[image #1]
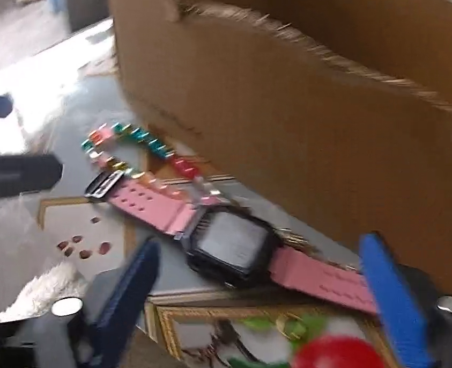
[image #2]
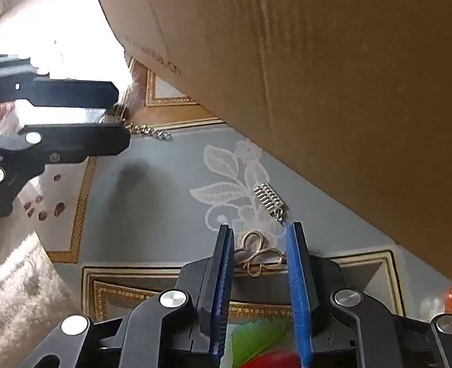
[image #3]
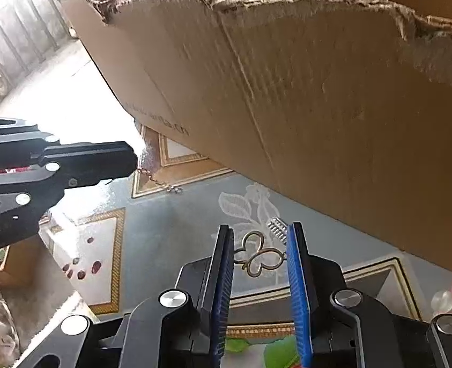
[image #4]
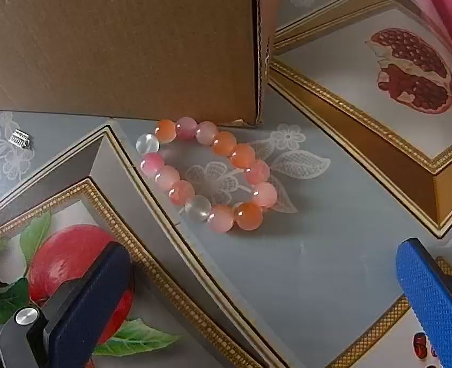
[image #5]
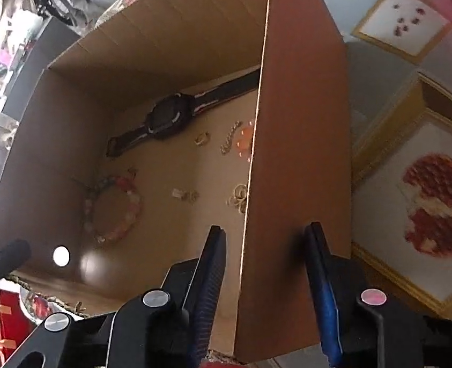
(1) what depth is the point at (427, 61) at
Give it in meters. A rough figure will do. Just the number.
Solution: 0.19
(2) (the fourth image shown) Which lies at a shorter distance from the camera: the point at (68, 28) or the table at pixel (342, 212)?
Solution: point at (68, 28)
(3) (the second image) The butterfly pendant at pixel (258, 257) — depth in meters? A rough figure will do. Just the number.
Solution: 0.15
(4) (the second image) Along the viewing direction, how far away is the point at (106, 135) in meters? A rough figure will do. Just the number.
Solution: 0.17
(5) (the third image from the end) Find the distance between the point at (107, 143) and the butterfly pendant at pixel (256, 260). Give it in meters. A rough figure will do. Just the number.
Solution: 0.11
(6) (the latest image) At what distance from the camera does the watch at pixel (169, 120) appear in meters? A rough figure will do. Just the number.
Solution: 0.30
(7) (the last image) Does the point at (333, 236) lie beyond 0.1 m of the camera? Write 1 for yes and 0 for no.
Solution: 1
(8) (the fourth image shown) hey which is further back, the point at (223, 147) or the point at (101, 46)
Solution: point at (223, 147)
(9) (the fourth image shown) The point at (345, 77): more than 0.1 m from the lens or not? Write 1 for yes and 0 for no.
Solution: 1
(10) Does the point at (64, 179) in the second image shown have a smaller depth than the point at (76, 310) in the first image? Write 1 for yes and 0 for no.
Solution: 0
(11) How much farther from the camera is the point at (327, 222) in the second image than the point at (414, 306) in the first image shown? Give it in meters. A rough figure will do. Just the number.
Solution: 0.08
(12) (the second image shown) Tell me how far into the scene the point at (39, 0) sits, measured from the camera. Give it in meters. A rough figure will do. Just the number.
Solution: 1.61
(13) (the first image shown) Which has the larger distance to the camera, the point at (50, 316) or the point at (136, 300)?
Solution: point at (136, 300)
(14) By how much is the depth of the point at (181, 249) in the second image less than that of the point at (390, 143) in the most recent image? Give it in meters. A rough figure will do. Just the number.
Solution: 0.03
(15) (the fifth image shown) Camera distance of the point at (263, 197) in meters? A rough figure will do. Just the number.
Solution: 0.11
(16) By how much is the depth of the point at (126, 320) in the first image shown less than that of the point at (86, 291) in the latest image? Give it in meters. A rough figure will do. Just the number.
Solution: 0.20
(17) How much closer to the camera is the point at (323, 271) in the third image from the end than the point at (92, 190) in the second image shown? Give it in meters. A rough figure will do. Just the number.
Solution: 0.09
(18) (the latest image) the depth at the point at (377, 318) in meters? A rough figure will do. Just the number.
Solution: 0.07
